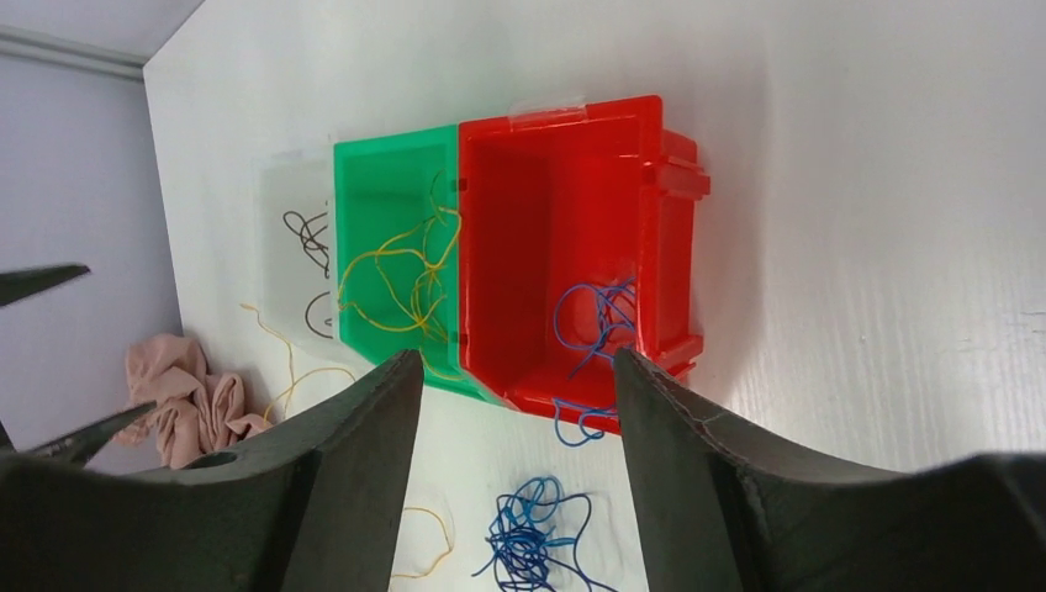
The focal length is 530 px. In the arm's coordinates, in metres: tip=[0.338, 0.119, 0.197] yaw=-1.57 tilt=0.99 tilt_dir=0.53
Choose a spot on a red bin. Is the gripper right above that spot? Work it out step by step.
Red bin: pixel (582, 184)
Going straight down, the gripper lands at: (722, 304)
Gap right in the picture ≈ -0.086 m
Gap up in the picture ≈ 0.072 m
Picture right, in the arm's axes = (cos(yaw), sin(yaw)) = (cos(-1.57), sin(-1.57)) = (0.001, -1.000)
Picture up, in the arm's axes = (-sin(yaw), cos(yaw)) = (1.000, 0.001)
Move = gap right × picture right + gap up × picture up = -0.086 × (0.001, -1.000) + 0.072 × (1.000, 0.001) = (0.072, 0.086) m
Target = tip + move = (0.338, 0.119) + (0.072, 0.086) = (0.410, 0.205) m
Length of the move = √(0.072² + 0.086²) = 0.112 m
Lined up (within 0.02 m)? 0.112 ≥ 0.02, so no
